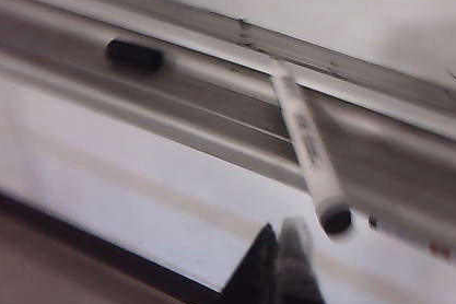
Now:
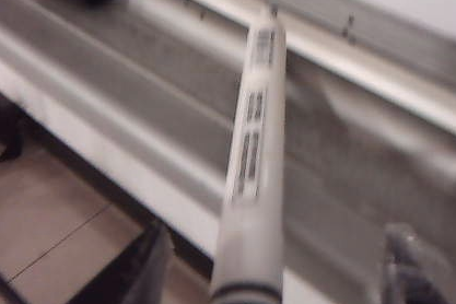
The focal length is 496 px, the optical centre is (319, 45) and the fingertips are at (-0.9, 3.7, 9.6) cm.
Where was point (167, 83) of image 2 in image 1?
[226, 115]
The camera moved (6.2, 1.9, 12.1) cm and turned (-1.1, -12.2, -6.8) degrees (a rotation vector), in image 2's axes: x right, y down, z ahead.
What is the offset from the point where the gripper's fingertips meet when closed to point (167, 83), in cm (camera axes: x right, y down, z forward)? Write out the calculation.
Match in image 1: (226, 115)
Lens distortion: small
With the camera's turn undone = (226, 115) rotated by (1.1, 12.2, 6.8) degrees = (326, 99)
Shift in x = 326 - 167 = 159 px
Pixels from centre = 326 - 319 = 7 px
Depth = (focal length * move right - pixels from centre * move ahead) / shift = (496 * 6.2 - 7 * 12.1) / 159 = (3075.2 - 84.7) / 159 = 2990.5 / 159 = 18.8 cm
Right of the camera = (x - centre x) * depth / focal length = (167 - 319) * 18.8 / 496 = -5.8 cm
Down from the camera = (y - centre y) * depth / focal length = (83 - 45) * 18.8 / 496 = 1.4 cm
From the fingertips = (right, down, depth) - fingertips = (-5.8, 1.4, 18.8) - (-0.9, 3.7, 9.6) = (-4.9, -2.3, 9.2) cm
Would the fingertips close on that exact spot? no
